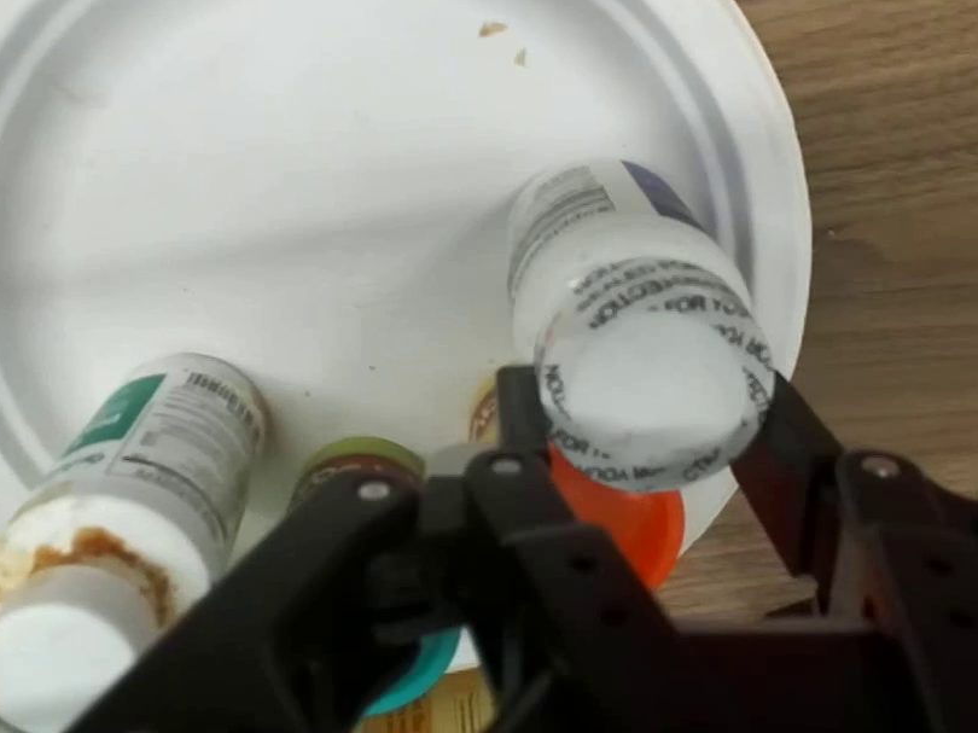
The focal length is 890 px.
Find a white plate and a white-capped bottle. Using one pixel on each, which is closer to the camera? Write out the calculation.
White plate: pixel (216, 137), depth ≈ 21.0 cm
White-capped bottle: pixel (640, 338), depth ≈ 14.3 cm
Compare the depths: 14.3 < 21.0
Answer: white-capped bottle
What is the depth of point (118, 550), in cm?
16.0
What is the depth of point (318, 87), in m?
0.208
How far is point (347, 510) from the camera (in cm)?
11.4
